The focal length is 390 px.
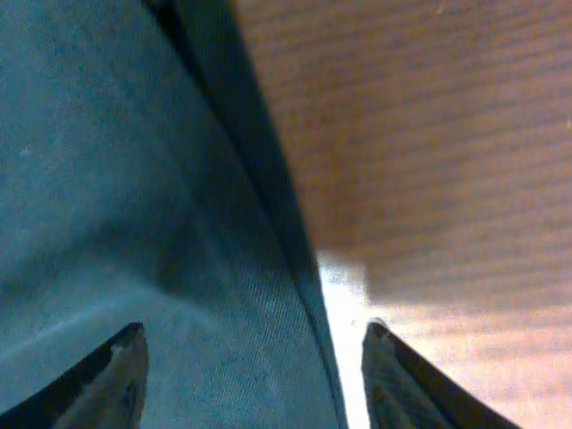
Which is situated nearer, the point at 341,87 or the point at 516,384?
the point at 341,87

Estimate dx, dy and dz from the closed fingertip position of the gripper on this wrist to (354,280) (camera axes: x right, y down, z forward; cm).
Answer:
(2.7, -1.6, 1.6)

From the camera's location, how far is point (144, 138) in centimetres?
9.8

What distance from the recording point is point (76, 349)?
12.3cm

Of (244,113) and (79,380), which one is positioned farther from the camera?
(244,113)

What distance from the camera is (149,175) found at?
0.101 metres

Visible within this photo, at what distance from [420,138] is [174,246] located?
70mm

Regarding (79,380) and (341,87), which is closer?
(79,380)

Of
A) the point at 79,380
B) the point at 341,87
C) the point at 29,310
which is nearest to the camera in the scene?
the point at 79,380

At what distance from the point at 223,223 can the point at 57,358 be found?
7.8 centimetres

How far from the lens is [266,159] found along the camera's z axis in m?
0.101

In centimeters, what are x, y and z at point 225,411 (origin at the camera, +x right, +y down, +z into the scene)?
(-2.0, 6.5, 12.6)

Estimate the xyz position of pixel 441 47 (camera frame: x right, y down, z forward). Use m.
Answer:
(0.036, -0.039, 0.092)

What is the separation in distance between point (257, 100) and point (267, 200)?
0.085 ft

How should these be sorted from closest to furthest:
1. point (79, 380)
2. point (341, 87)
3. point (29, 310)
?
point (79, 380)
point (341, 87)
point (29, 310)

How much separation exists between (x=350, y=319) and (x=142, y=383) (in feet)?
0.194

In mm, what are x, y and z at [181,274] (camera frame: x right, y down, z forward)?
(-30, 17, 110)

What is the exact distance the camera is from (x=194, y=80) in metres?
0.095

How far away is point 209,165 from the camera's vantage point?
0.329 feet

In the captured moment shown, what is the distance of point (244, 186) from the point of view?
0.335 feet

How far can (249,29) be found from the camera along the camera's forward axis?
9.2 centimetres

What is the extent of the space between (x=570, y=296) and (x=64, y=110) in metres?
0.143

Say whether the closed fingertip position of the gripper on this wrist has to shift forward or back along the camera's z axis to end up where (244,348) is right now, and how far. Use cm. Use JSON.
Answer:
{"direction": "forward", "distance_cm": 2.3}

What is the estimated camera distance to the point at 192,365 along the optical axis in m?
0.120

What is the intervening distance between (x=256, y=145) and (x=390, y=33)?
0.134 ft

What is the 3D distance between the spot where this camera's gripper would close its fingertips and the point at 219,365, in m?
0.031

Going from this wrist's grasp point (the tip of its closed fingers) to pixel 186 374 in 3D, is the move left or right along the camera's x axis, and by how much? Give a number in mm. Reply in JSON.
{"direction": "left", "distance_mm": 24}
